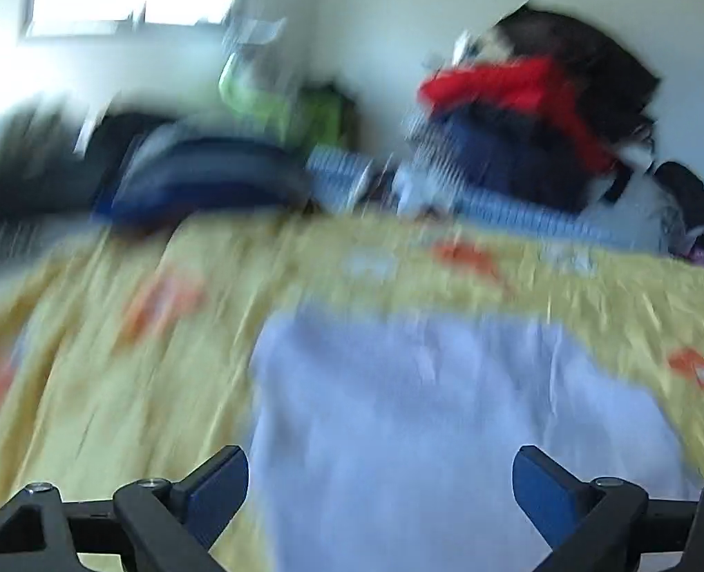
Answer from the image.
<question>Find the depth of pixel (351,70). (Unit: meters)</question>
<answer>Close to 2.64 m.</answer>
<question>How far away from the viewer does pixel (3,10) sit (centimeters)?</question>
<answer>Somewhere near 131 cm.</answer>
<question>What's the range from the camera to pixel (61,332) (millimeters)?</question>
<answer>About 428 mm from the camera.</answer>
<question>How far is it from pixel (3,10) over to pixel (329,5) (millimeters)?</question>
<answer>Approximately 1767 mm.</answer>
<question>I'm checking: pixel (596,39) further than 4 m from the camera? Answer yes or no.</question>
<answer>No.</answer>
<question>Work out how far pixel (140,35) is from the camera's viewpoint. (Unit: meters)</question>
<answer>Maybe 1.84 m.</answer>
